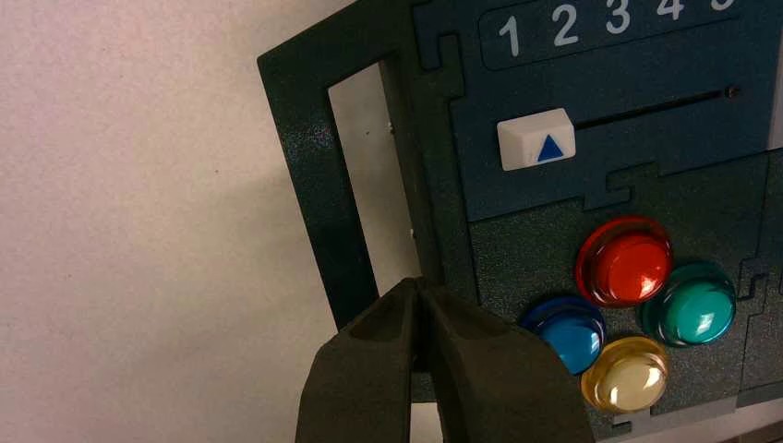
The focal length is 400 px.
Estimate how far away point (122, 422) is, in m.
0.238
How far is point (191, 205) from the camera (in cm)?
20.5
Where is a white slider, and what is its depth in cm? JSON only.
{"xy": [536, 140], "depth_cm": 10.8}
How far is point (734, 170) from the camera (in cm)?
12.6
